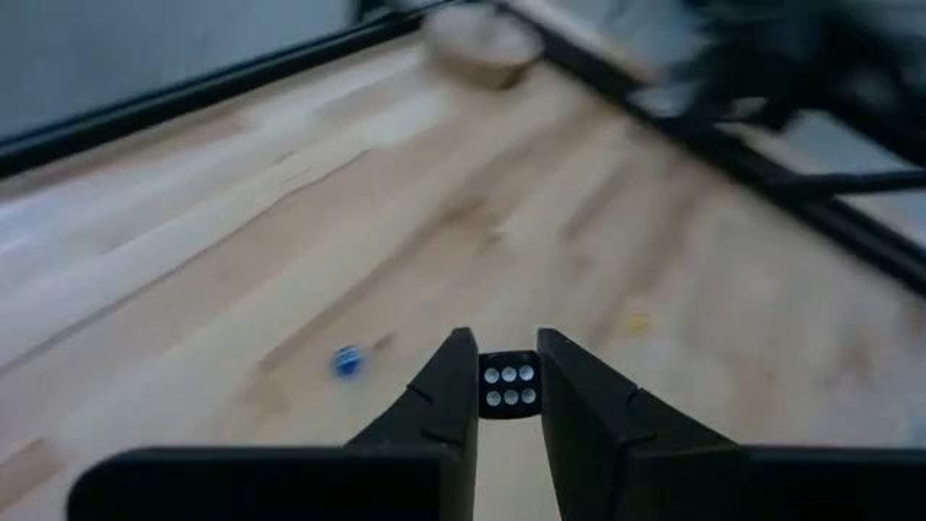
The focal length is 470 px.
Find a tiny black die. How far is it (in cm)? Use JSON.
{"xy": [505, 384], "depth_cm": 10.0}
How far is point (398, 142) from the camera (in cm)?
46.5
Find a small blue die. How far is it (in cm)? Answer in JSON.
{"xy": [345, 361], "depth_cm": 30.7}
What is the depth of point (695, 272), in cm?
46.6
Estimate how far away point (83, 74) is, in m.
1.594
